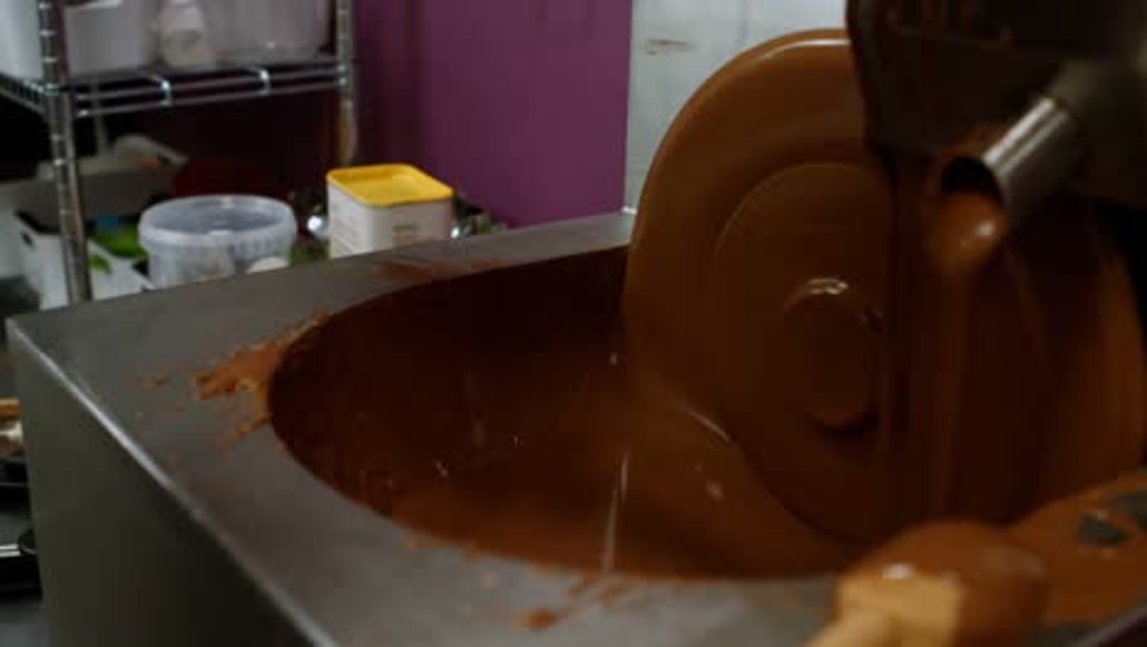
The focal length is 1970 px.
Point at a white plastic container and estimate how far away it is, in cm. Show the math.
Location: (214, 238)
Endpoints: (143, 246), (295, 226)
Apparent size = √((295 - 143)² + (246 - 226)²) = 153 px
Real size ≈ 18.8 cm
Distance from the camera = focal length × real size / apparent size = 1970 × 18.8 / 153 = 242.1 cm
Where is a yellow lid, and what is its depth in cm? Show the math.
Location: (388, 185)
Endpoints: (327, 180), (452, 192)
Apparent size = √((452 - 327)² + (192 - 180)²) = 126 px
Real size ≈ 14.3 cm
Distance from the camera = focal length × real size / apparent size = 1970 × 14.3 / 126 = 223.6 cm
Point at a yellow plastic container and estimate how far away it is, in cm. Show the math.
Location: (386, 209)
Endpoints: (329, 209), (452, 204)
Apparent size = √((452 - 329)² + (209 - 204)²) = 123 px
Real size ≈ 13.6 cm
Distance from the camera = focal length × real size / apparent size = 1970 × 13.6 / 123 = 217.8 cm
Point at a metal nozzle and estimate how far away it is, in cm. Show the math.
Location: (1020, 160)
Endpoints: (942, 189), (1082, 131)
Apparent size = √((1082 - 942)² + (189 - 131)²) = 152 px
Real size ≈ 10.5 cm
Distance from the camera = focal length × real size / apparent size = 1970 × 10.5 / 152 = 136.1 cm
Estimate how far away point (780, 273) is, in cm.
166.5
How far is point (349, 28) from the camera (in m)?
2.808
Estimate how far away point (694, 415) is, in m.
1.795
